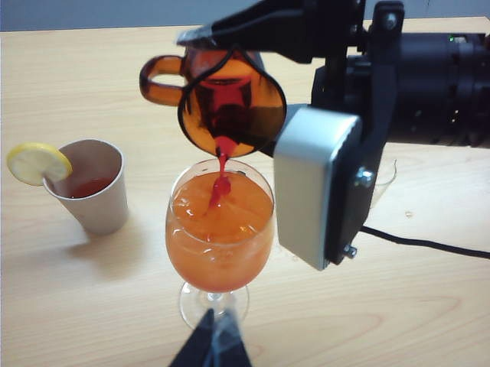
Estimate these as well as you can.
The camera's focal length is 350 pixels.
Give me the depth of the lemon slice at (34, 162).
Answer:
32.5 cm
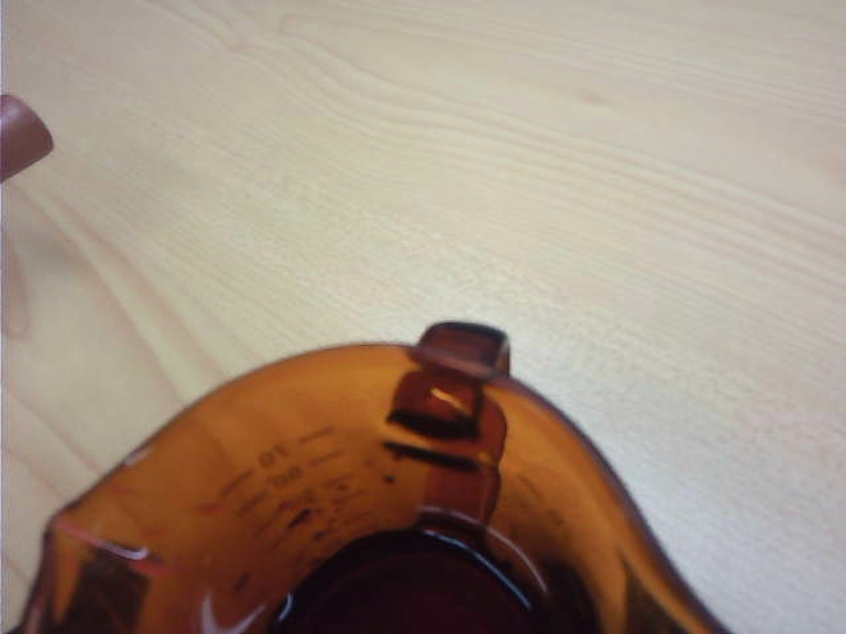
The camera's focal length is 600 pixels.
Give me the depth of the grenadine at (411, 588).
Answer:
10.3 cm
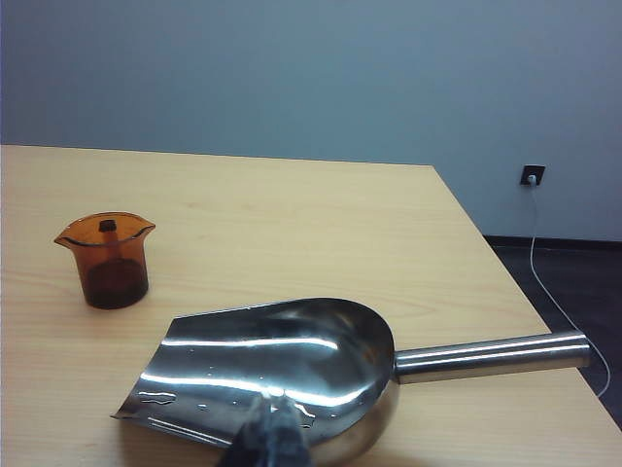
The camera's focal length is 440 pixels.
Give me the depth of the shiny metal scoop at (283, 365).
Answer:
29.4 cm
